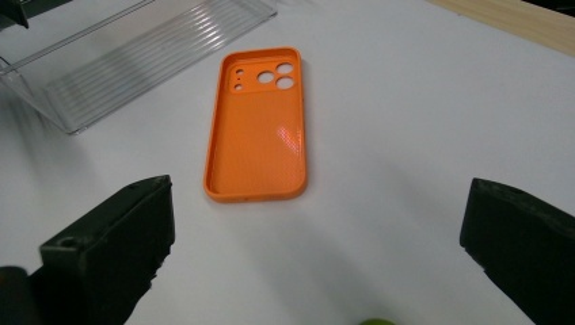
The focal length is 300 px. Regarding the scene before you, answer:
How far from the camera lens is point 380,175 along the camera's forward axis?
0.207 meters

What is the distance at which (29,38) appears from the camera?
1.235 ft

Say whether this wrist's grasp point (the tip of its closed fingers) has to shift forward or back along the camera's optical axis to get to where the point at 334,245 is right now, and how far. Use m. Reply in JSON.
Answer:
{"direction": "forward", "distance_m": 0.073}

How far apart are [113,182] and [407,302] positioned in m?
0.229

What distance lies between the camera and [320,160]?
22.0cm

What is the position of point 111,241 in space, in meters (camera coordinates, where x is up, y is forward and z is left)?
(-0.016, 0.061, 0.036)

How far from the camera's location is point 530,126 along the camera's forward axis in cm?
21.1

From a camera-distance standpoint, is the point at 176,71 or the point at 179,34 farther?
the point at 179,34

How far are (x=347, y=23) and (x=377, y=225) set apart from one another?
0.707ft

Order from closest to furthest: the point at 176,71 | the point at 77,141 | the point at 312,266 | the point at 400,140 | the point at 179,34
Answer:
the point at 312,266, the point at 400,140, the point at 77,141, the point at 176,71, the point at 179,34

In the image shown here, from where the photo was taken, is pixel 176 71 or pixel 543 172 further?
pixel 176 71

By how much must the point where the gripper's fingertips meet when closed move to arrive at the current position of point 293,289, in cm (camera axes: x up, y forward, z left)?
(-6.7, 6.3, 0.5)

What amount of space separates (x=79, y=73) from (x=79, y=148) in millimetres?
110

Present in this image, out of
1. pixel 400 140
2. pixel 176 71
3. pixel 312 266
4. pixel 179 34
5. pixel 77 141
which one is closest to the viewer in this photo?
pixel 312 266

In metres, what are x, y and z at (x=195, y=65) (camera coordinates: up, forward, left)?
(0.100, 0.299, 0.092)

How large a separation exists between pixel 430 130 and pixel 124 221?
21.6cm

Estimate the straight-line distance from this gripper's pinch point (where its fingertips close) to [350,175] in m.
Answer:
0.104

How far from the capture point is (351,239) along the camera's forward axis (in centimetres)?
18.6

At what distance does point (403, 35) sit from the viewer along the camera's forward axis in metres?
0.281

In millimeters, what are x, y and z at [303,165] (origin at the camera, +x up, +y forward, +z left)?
(-2, 217, -12)

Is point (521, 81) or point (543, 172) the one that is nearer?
point (543, 172)

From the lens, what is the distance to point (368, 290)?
0.170 m

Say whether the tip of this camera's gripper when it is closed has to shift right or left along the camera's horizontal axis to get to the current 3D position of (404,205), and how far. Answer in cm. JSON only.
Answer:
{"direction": "right", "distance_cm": 6.9}

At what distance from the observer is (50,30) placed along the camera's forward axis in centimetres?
37.9

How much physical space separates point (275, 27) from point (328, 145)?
0.539ft

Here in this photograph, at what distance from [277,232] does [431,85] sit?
0.573ft

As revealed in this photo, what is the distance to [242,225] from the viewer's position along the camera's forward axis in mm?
201
